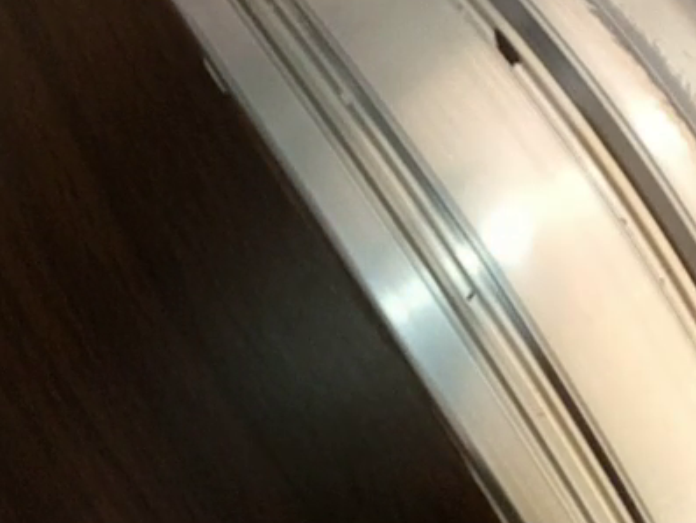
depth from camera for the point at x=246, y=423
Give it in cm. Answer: 9.8
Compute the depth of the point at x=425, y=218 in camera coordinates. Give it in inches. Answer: 3.5
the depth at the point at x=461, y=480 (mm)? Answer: 88
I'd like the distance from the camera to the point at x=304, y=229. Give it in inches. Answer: 3.8
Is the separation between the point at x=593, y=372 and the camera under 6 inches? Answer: Yes
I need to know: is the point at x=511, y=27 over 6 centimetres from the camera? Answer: Yes
